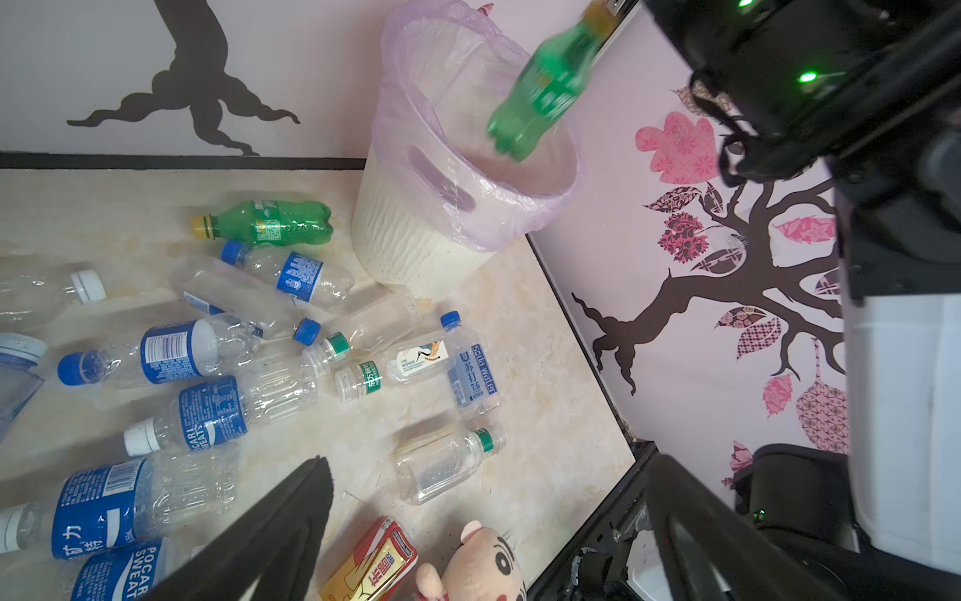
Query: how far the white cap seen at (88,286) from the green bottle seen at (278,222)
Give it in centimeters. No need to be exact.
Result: 19 centimeters
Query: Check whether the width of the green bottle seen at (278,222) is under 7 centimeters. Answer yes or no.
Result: yes
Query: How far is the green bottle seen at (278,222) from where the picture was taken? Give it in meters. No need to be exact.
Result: 0.45 meters
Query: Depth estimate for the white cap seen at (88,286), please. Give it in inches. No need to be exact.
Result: 14 inches
